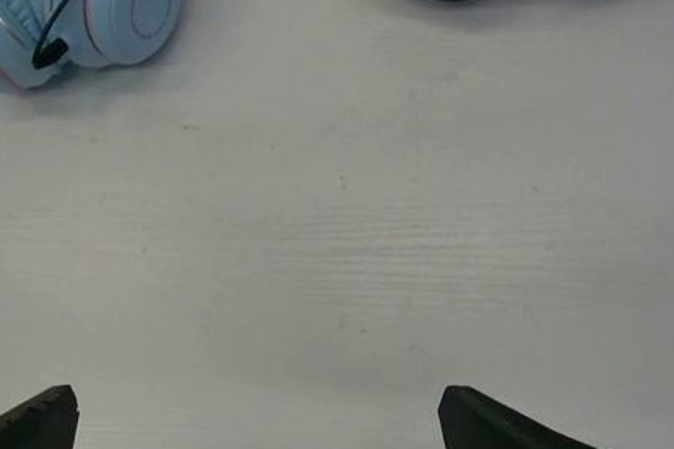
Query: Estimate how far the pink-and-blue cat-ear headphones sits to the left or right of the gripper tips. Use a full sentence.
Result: The side-to-side move that centers the gripper on the pink-and-blue cat-ear headphones is 79 millimetres to the left.
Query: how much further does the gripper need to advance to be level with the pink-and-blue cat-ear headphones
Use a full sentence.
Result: Along where the gripper points, the separation between its tips and the pink-and-blue cat-ear headphones is 232 millimetres.
